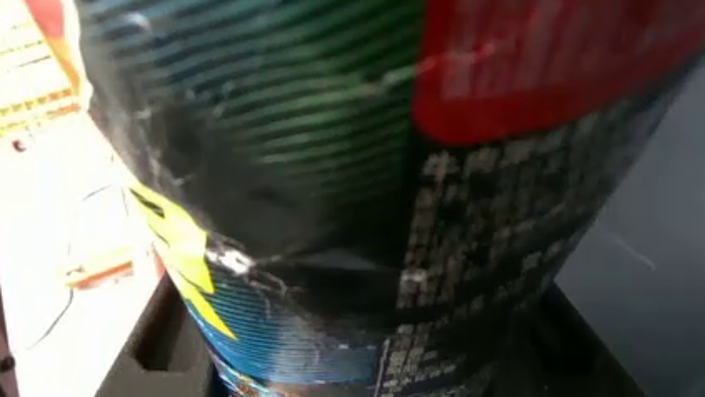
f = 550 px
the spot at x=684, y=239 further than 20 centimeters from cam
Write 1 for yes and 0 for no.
1
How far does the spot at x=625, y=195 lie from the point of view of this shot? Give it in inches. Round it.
11 inches
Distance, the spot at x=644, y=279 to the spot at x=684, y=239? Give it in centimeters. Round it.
3 centimeters
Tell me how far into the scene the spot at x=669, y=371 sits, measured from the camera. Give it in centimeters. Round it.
22 centimeters
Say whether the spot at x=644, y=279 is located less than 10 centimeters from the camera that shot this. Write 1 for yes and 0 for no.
0
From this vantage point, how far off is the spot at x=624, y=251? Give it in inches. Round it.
10 inches
